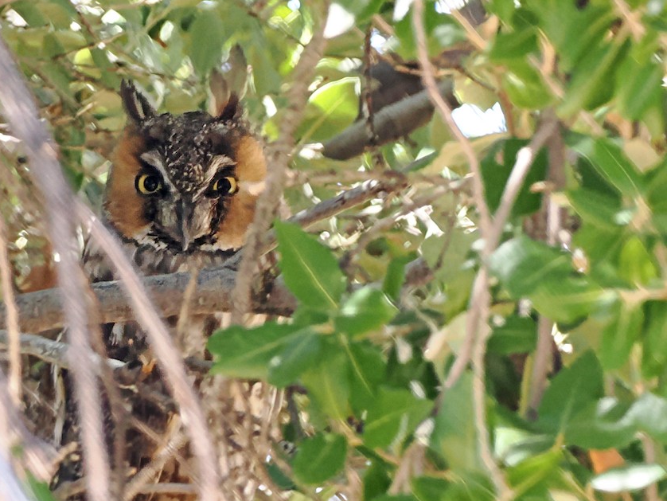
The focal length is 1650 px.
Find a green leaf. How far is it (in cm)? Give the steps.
Pixel: (458, 429)
Edge pixels: (456, 381), (460, 474)
Apparent size = √((460 - 456)² + (474 - 381)²) = 93 px
Actual size ≈ 4.5 cm
Distance = focal length × actual size / apparent size = 1650 × 4.5 / 93 = 79.8 cm
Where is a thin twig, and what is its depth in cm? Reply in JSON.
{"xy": [275, 169], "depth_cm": 100.7}
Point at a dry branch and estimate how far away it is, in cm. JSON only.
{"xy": [107, 310], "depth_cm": 119.9}
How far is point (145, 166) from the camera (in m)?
1.629
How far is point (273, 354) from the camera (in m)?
0.877
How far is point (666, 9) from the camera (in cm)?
80.5
